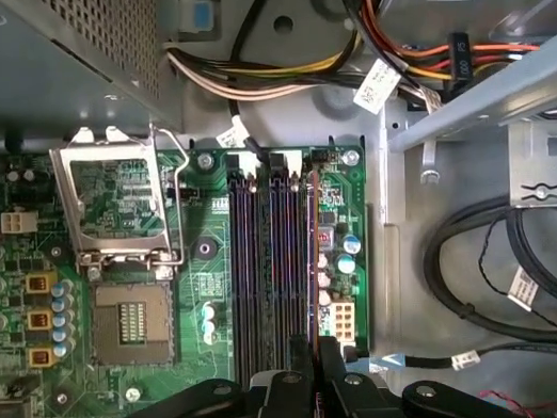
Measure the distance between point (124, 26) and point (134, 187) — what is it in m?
0.088

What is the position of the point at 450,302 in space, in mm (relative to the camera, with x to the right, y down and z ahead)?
(89, 48, 216)

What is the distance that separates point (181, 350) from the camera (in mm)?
211

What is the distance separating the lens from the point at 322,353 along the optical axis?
0.461ft

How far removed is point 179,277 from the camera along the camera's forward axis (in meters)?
0.211

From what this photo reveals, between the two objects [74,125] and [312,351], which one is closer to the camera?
[312,351]

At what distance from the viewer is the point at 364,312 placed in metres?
0.210

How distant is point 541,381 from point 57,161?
0.267 m

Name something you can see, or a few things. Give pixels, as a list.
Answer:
- black cables (435,267)

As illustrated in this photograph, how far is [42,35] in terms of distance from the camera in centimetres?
9.2

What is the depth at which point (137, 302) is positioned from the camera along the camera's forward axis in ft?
0.687

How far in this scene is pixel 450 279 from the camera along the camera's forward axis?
0.738 ft

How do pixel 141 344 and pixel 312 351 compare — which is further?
pixel 141 344

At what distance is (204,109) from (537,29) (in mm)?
161

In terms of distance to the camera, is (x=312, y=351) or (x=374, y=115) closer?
(x=312, y=351)

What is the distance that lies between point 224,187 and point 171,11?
88mm

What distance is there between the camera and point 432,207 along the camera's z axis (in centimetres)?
22.3

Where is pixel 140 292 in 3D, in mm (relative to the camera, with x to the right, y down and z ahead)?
(-69, 42, 209)
